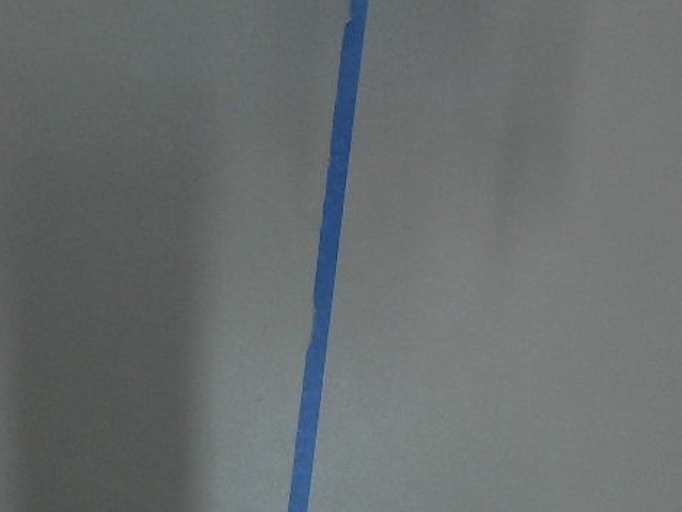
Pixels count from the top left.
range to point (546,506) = 34.4 centimeters
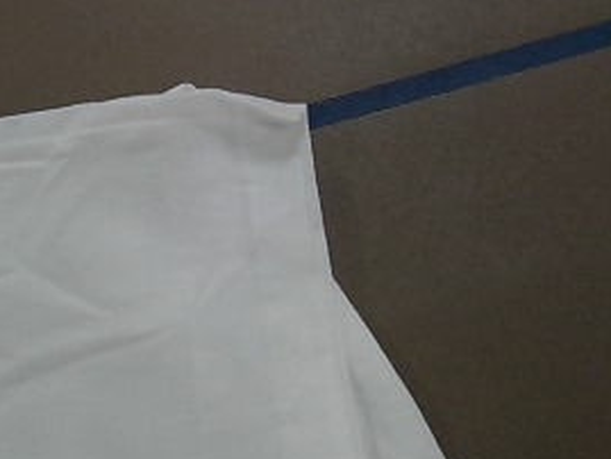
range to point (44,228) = 35.8 centimeters
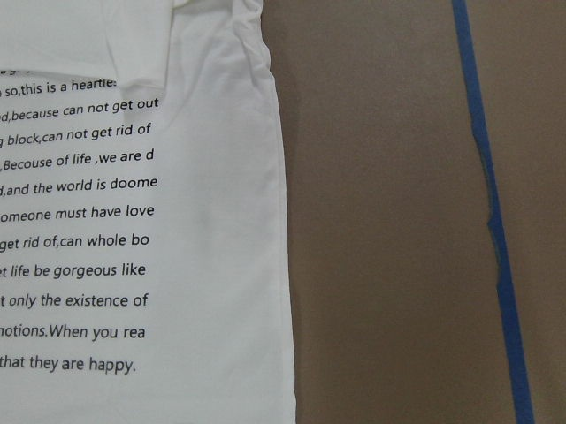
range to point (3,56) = 36.6 centimeters
